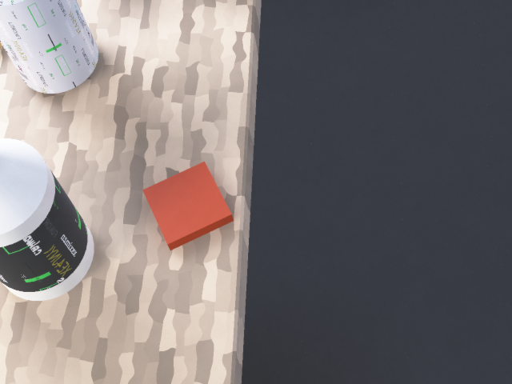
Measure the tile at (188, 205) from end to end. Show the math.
Physical span ≈ 4.6 cm
Opposite edges: (156, 220), (219, 191)
Span in the image = √((219 − 156)² + (220 − 191)²) = 69 px
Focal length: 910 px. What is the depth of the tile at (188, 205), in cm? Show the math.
Depth = focal length × physical span ÷ span in the image = 910 × 4.6 ÷ 69 = 60.7 cm
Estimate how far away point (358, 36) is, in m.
1.669
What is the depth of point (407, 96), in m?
1.591
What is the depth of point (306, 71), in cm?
164.6
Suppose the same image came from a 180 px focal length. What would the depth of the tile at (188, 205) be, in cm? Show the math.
Depth = focal length × physical span ÷ span in the image = 180 × 4.6 ÷ 69 = 12.0 cm
